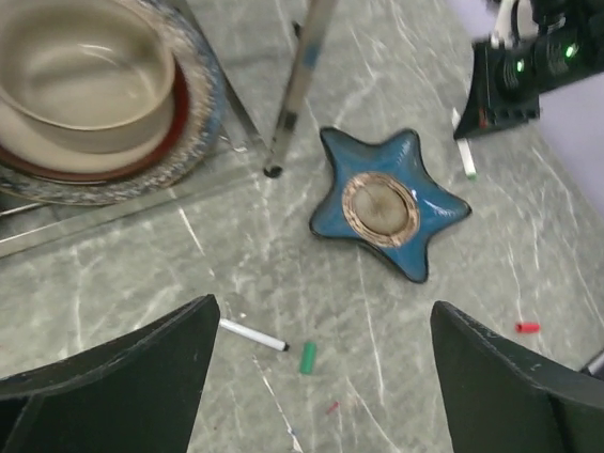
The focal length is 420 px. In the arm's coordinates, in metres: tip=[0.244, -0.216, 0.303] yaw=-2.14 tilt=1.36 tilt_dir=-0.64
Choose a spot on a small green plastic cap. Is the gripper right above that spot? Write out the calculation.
Small green plastic cap: at (307, 362)
Spot straight below the gripper: (230, 406)
Error right in the picture ~ 0.070 m
Error up in the picture ~ 0.046 m
Picture right, in the arm's axes = (cos(yaw), sin(yaw)) = (cos(-2.14), sin(-2.14)) = (-0.539, -0.842)
Picture up, in the arm's axes = (-sin(yaw), cos(yaw)) = (0.842, -0.539)
Move = error right * picture right + error up * picture up = 0.070 * (-0.539, -0.842) + 0.046 * (0.842, -0.539) = (0.001, -0.084) m
New position = tip + move = (0.244, -0.216) + (0.001, -0.084) = (0.245, -0.300) m
Distance to move = sqrt(0.001**2 + (-0.084)**2) = 0.084 m
Lined up (within 0.02 m)? 0.084 >= 0.02, so no
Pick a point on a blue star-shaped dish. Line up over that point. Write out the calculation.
Blue star-shaped dish: at (396, 160)
Spot straight below the gripper: (230, 406)
Error right in the picture ~ 0.171 m
Error up in the picture ~ 0.317 m
Picture right, in the arm's axes = (cos(yaw), sin(yaw)) = (cos(-2.14), sin(-2.14)) = (-0.539, -0.842)
Picture up, in the arm's axes = (-sin(yaw), cos(yaw)) = (0.842, -0.539)
Move = error right * picture right + error up * picture up = 0.171 * (-0.539, -0.842) + 0.317 * (0.842, -0.539) = (0.175, -0.315) m
New position = tip + move = (0.244, -0.216) + (0.175, -0.315) = (0.419, -0.531) m
Distance to move = sqrt(0.175**2 + (-0.315)**2) = 0.360 m
Lined up before the move (within 0.02 m)? 0.360 >= 0.02, so no
